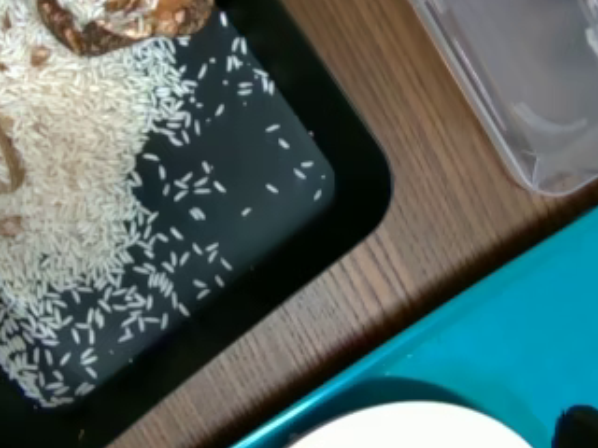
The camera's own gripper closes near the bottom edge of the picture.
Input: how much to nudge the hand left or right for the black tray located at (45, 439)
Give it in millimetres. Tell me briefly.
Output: Something like 88 mm to the left.
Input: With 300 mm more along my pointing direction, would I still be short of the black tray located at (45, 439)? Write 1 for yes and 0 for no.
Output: 0
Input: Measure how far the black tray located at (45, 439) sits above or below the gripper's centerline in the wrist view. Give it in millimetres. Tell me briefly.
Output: Just 115 mm down.
